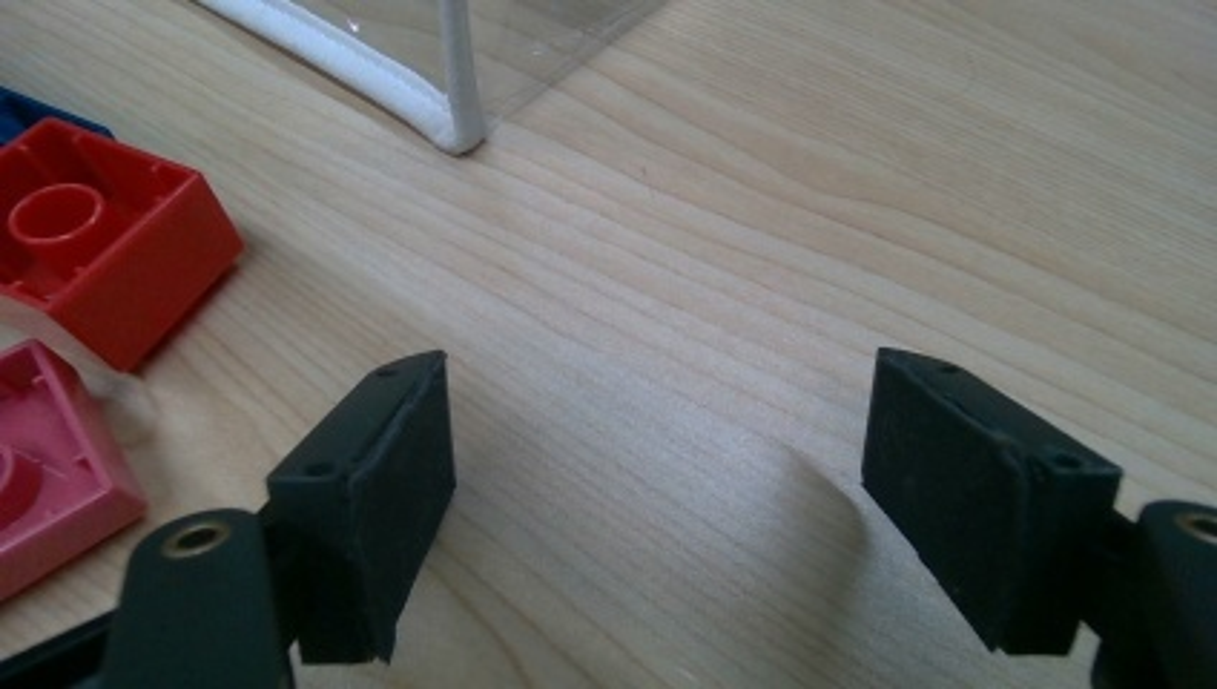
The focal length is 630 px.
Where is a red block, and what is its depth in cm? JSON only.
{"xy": [99, 245], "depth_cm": 10.2}
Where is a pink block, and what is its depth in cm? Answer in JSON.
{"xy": [44, 472], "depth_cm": 9.4}
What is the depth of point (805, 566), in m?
0.10
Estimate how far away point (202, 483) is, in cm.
10.0
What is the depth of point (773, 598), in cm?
9.8
